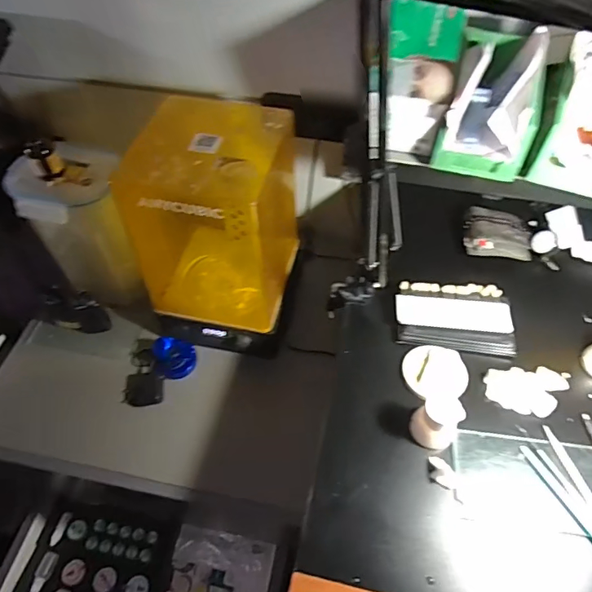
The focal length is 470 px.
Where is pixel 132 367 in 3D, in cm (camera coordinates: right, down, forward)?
(-29.7, 13.0, 85.0)

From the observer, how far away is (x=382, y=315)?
0.667 meters

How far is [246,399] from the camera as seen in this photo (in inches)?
33.96

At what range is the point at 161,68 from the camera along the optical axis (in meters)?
0.800

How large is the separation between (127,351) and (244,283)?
251mm

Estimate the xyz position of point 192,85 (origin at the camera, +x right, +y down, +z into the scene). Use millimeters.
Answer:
(-179, -366, 813)

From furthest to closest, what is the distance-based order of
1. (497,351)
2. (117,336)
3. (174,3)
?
(117,336) → (174,3) → (497,351)

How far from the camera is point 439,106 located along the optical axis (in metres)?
0.537

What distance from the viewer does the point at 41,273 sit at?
0.815 m

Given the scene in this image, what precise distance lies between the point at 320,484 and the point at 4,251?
26.88 inches

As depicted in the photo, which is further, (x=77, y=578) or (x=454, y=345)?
(x=77, y=578)

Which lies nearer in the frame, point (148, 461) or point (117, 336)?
point (148, 461)

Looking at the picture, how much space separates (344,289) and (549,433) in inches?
12.70

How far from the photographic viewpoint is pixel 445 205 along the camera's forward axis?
778 mm

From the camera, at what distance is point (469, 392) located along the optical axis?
0.601 m

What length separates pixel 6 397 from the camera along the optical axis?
0.835 meters

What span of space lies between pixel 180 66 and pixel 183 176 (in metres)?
0.294

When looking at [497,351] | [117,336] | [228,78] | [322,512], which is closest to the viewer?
[322,512]

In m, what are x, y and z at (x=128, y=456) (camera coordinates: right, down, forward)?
(-0.276, 0.264, 0.770)

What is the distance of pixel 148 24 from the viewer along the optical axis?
2.433ft

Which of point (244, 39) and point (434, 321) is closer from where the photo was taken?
point (434, 321)

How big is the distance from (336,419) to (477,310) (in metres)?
0.258

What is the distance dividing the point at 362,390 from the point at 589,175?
37.2 cm
